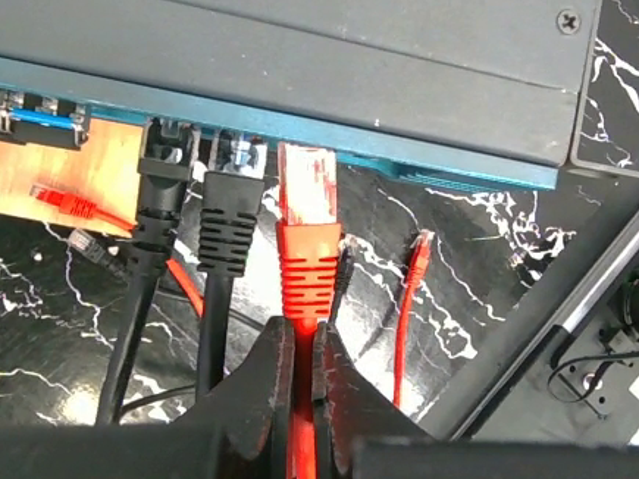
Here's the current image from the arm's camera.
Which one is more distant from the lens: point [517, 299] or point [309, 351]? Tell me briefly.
My answer is point [517, 299].
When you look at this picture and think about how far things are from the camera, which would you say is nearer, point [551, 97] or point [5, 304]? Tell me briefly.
Looks like point [551, 97].
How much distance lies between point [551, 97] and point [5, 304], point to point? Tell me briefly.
approx 37.0 centimeters
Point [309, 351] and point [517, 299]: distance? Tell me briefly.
Around 38.0 centimeters.
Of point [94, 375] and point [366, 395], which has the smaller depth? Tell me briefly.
The closer one is point [366, 395].
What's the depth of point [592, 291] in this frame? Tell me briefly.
48.1 centimeters, roughly.
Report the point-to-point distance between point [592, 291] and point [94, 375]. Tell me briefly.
I'd say 39.9 centimeters.
